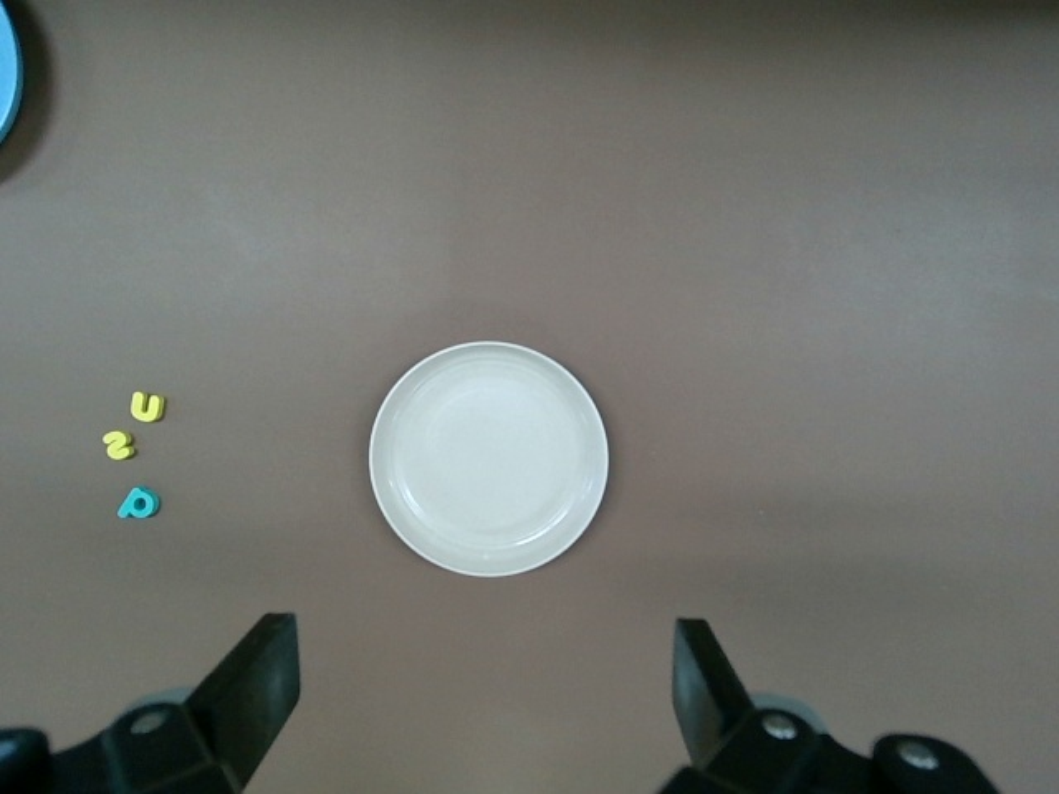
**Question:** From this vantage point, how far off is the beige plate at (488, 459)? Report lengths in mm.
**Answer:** 553 millimetres.

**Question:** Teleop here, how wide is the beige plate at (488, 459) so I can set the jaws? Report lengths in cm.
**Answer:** 20.1 centimetres.

